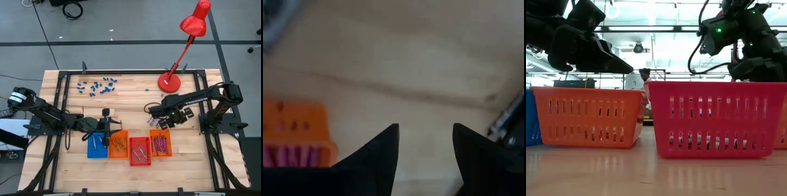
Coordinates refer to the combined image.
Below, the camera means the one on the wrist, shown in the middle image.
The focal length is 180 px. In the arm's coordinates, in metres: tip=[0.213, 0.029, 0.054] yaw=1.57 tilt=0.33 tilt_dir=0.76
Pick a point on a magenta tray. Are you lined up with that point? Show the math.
Magenta tray: pixel (281, 157)
Spot straight below the gripper: (407, 82)
Error right in the image ≈ -0.110 m
Error up in the image ≈ -0.042 m
Image right, in the arm's axes = (cos(yaw), sin(yaw)) = (cos(1.57), sin(1.57)) = (0.001, 1.000)
Image up, in the arm's axes = (-sin(yaw), cos(yaw)) = (-1.000, 0.001)
Move = error right * image right + error up * image up = -0.110 * (0.001, 1.000) + (-0.042) * (-1.000, 0.001) = (0.042, -0.110) m
Target = tip + move = (0.213, 0.029) + (0.042, -0.110) = (0.255, -0.081) m
Length of the move = sqrt(0.042^2 + (-0.110)^2) = 0.118 m
Lined up (within 0.02 m)? 0.118 >= 0.02, so no
